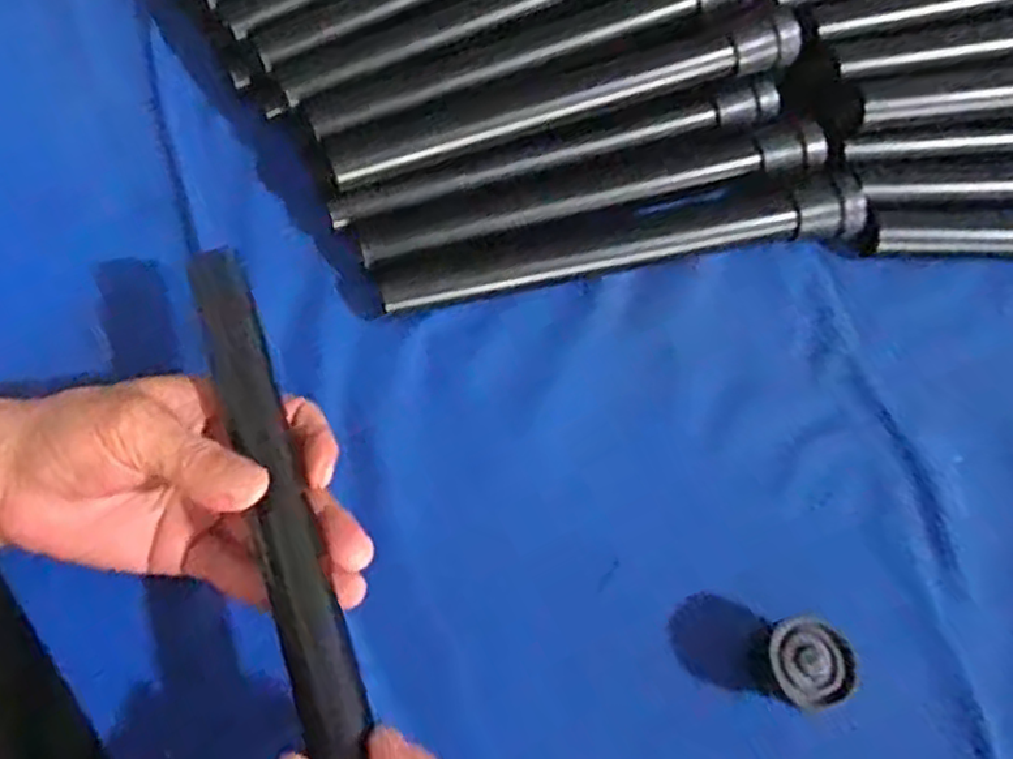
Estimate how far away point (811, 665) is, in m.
0.351
